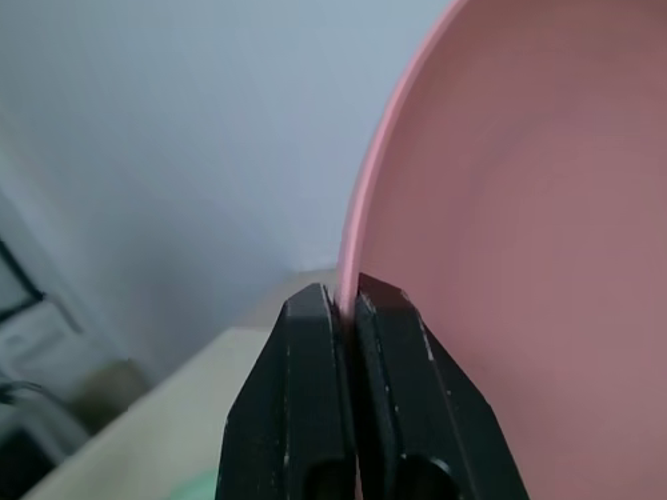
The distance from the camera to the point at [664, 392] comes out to 6.1 inches.
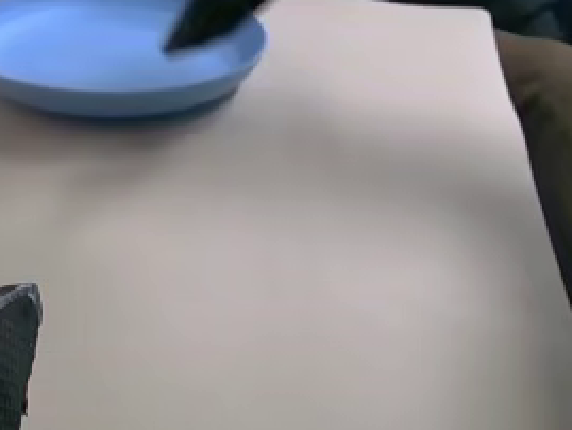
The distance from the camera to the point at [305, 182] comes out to 16.9 inches.
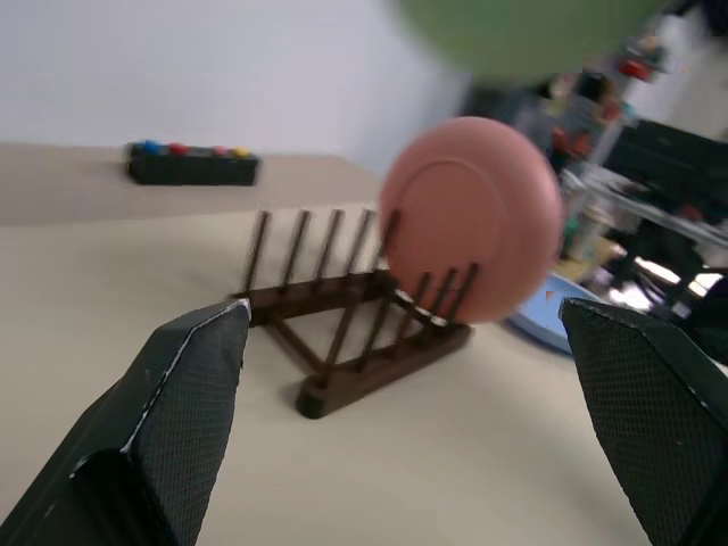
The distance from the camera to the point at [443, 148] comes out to 15.6 inches.
